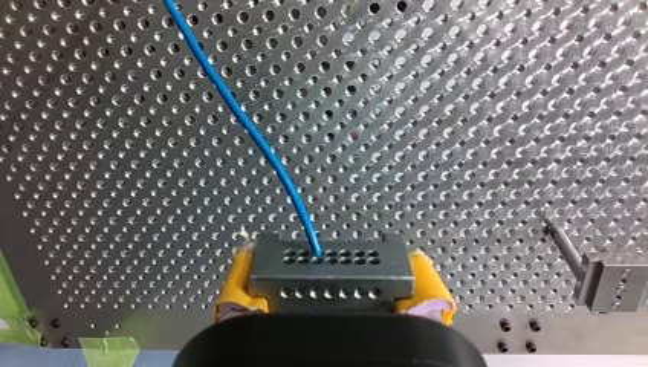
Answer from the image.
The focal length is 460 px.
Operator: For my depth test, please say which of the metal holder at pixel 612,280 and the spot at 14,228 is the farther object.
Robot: the spot at 14,228
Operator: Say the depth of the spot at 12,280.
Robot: 0.510 m
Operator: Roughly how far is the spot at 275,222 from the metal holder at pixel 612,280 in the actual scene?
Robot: 0.276 m
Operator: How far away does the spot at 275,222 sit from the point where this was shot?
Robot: 0.443 m
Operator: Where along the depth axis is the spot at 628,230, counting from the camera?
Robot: 0.416 m
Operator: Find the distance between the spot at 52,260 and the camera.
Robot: 0.490 m
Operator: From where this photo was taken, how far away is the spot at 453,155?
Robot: 0.395 m
